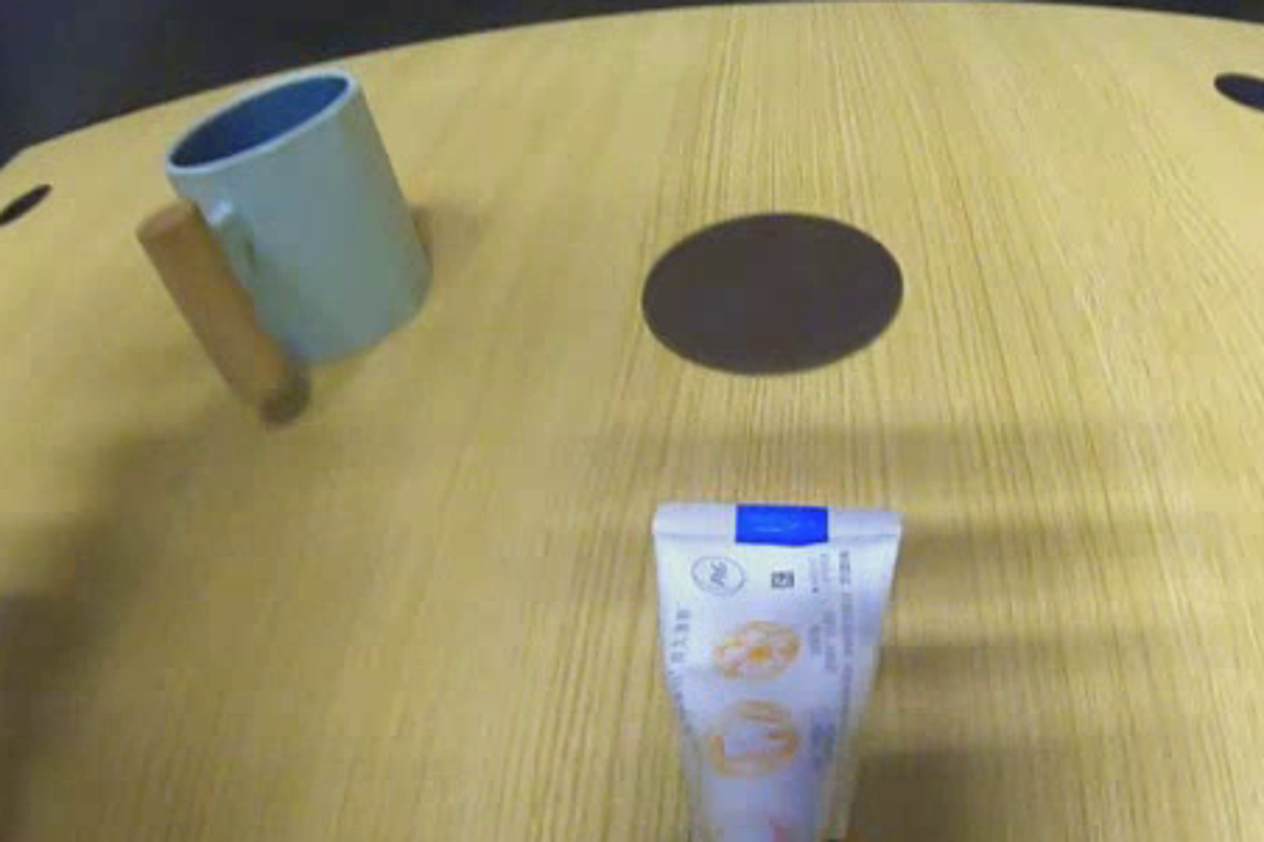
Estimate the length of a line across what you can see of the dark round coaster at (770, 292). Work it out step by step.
Actual size ≈ 9.5 cm
Opposite edges: (644, 295), (901, 295)
Size in the image = 901 − 644 = 257 px
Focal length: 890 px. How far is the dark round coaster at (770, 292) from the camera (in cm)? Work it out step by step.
Distance from the camera = focal length × actual size ÷ size in the image = 890 × 9.5 ÷ 257 = 32.9 cm
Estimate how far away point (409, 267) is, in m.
0.324
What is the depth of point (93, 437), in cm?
30.6
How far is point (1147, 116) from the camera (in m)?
0.396
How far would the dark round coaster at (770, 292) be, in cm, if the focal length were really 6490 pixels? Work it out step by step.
Distance from the camera = focal length × actual size ÷ size in the image = 6490 × 9.5 ÷ 257 = 239.9 cm
